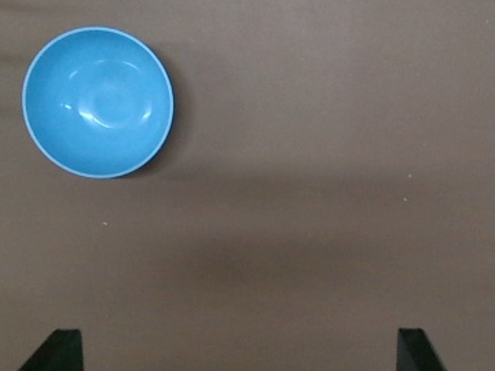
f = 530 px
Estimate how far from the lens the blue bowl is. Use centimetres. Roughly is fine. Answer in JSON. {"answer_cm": 51}
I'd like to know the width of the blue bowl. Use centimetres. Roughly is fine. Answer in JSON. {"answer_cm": 13}
